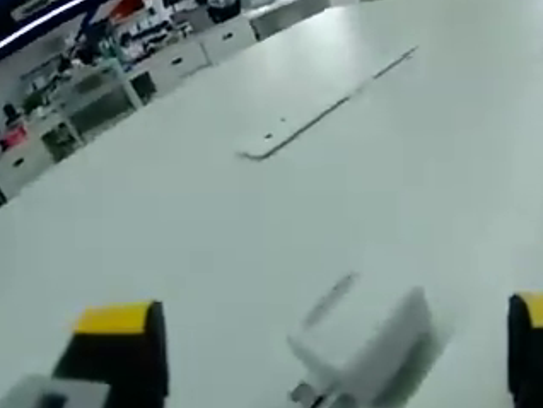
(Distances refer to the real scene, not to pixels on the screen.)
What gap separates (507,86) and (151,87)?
87.19 inches

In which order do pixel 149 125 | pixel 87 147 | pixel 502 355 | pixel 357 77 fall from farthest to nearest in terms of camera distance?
pixel 87 147
pixel 149 125
pixel 357 77
pixel 502 355

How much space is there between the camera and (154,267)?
0.281 meters

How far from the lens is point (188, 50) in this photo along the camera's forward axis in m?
2.221

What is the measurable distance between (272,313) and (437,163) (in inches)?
6.01

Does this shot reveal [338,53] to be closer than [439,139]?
No

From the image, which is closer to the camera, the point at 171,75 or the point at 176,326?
the point at 176,326

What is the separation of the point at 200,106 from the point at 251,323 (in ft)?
1.658

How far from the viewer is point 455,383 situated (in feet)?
0.400

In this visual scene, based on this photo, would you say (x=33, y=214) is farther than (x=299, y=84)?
Yes

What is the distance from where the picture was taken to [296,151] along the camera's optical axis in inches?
13.44

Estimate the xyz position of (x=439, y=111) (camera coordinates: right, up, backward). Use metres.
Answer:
(0.149, 0.080, -0.288)

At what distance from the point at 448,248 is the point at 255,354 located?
0.117 metres

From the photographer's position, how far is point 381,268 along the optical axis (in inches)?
7.44

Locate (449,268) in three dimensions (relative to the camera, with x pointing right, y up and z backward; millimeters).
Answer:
(89, -37, -167)

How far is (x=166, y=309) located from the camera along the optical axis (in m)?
0.235

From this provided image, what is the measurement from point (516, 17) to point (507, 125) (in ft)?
1.100

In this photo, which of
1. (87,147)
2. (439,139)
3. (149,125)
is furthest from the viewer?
(87,147)

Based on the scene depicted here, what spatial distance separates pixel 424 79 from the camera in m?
0.354

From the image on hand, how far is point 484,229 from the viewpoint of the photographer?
174 millimetres

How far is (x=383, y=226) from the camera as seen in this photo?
214 millimetres

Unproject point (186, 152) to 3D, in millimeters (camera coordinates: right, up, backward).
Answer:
(-111, 63, -457)

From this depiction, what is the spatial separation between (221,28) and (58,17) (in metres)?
4.473
